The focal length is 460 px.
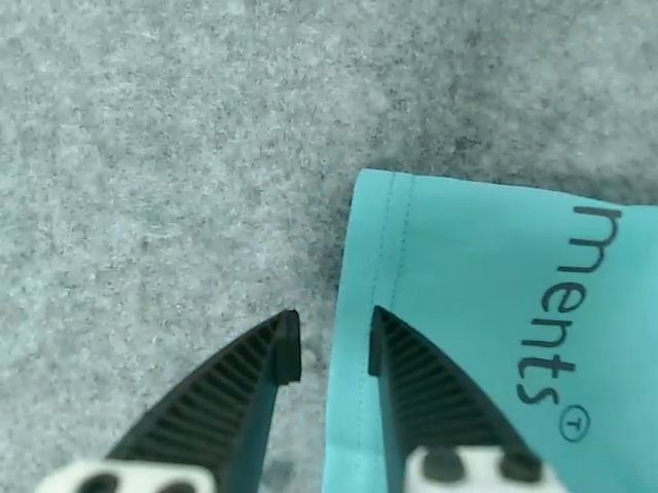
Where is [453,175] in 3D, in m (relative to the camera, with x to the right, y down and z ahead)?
(0.042, -0.025, 0.155)

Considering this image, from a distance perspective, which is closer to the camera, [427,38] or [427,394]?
[427,394]

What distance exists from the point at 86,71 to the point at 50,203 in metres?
0.048

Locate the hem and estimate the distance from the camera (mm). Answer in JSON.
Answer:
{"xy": [375, 247], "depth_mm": 139}

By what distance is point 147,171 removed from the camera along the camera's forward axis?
0.529ft

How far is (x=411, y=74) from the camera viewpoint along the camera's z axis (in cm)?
15.6

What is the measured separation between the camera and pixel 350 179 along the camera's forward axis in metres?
0.158

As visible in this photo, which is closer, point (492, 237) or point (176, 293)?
point (492, 237)

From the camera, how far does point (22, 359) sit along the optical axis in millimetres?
164

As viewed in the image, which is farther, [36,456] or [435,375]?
[36,456]

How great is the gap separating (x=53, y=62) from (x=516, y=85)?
0.159m

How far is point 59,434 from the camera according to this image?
0.164 metres

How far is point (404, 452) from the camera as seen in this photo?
8.1cm

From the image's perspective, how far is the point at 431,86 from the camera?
15.5 centimetres

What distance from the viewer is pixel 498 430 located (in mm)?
84

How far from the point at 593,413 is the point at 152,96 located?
17.4 cm

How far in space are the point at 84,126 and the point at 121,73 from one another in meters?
0.023

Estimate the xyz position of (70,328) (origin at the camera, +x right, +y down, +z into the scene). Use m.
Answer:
(-0.090, 0.028, 0.163)
